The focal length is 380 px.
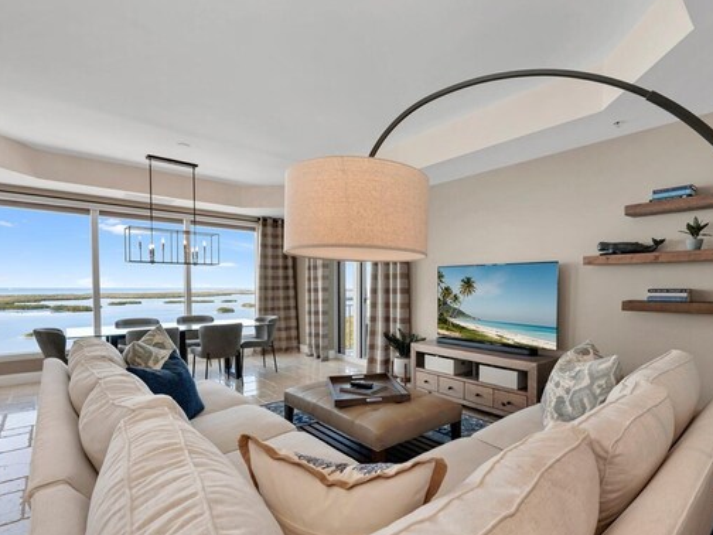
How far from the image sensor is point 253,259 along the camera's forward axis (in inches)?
262

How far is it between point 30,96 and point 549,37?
3.62 meters

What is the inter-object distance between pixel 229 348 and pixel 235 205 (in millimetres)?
2291

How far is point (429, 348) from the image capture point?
3818 millimetres

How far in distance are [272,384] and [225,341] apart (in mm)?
752

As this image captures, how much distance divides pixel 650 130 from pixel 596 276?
1.15 m

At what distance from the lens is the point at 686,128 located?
2.49 meters

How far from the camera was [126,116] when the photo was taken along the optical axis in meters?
3.40

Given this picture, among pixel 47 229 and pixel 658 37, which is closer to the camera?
pixel 658 37

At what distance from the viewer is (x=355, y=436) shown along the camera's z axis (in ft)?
7.22

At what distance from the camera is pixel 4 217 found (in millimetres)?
4919

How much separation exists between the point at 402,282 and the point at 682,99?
10.0ft

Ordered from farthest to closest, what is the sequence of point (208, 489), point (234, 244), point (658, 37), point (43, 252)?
point (234, 244), point (43, 252), point (658, 37), point (208, 489)

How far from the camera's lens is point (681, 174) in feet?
8.27

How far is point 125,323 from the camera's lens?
4591 millimetres

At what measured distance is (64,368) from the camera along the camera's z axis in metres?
2.19

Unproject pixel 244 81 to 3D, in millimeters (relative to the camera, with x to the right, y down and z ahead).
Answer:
(-746, -1263, 2738)

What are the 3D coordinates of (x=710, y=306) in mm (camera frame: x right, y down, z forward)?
(2288, 250, 2245)

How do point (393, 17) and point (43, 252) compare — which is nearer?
point (393, 17)

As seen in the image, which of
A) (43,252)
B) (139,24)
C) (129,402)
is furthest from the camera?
(43,252)

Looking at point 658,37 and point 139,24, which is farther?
point 139,24

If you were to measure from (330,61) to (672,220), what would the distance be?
2606 millimetres

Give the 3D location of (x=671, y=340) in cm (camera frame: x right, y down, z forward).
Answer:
(228, 53, 254)
